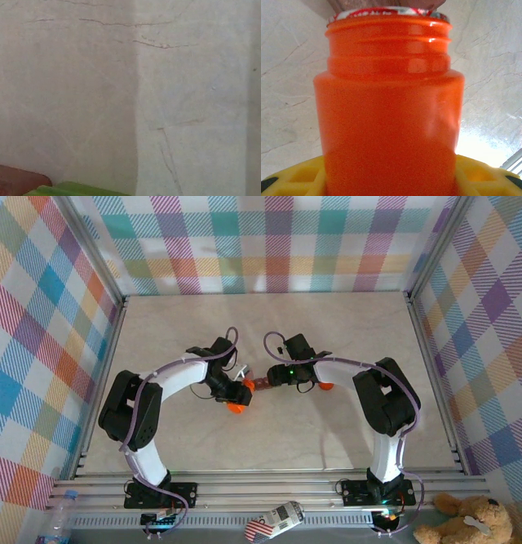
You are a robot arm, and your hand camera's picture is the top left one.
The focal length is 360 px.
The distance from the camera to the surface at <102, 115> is 11 cm.
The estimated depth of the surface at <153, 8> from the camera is 11 cm.
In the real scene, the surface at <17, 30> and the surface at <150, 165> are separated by 6 cm, point to point.
